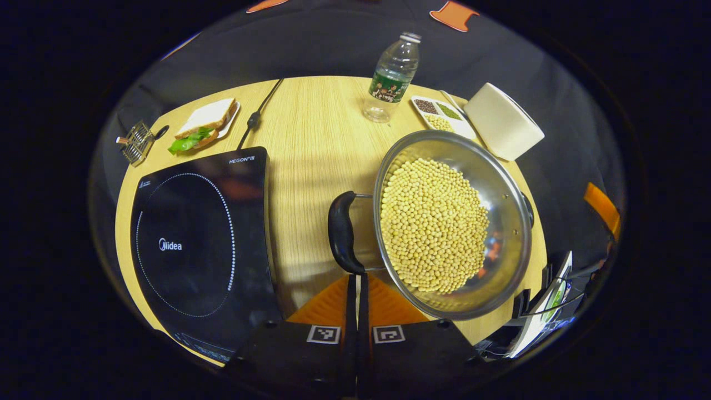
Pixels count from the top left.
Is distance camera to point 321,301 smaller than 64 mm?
no
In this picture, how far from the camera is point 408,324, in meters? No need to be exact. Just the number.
0.07
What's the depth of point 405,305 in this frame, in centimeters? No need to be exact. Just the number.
9
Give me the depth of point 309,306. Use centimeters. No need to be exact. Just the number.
9
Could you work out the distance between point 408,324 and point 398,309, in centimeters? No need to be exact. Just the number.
2
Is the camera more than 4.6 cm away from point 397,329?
yes
